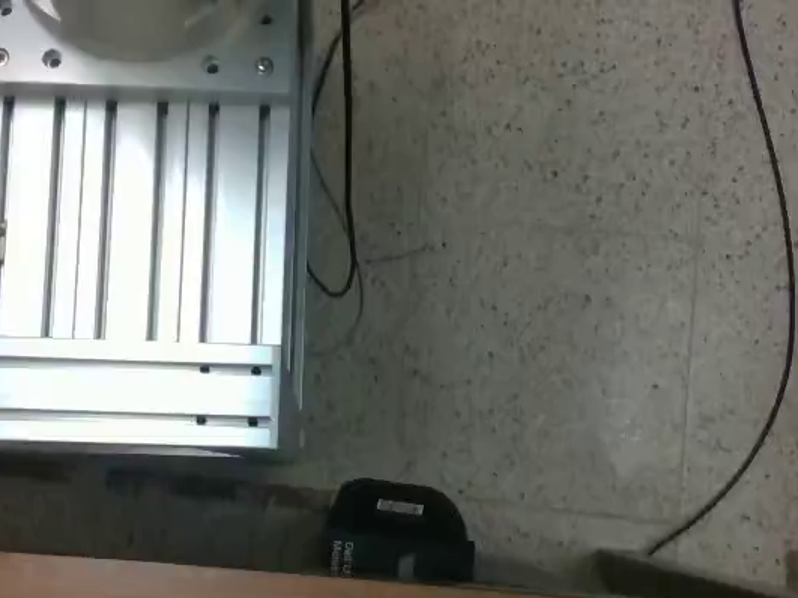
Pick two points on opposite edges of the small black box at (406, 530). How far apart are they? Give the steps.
Actual span ≈ 14.1 cm
Opposite edges: (326, 525), (468, 535)
Apparent span = sqrt((468 - 326)^2 + (535 - 525)^2) = 142 px
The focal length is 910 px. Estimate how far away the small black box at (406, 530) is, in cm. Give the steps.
Depth = focal length * actual span / apparent span = 910 * 14.1 / 142 = 90.4 cm
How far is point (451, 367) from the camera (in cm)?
132.9
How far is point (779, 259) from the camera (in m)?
1.37
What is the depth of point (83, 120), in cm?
60.1
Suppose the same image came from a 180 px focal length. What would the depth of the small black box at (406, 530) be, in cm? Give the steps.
Depth = focal length * actual span / apparent span = 180 * 14.1 / 142 = 17.9 cm
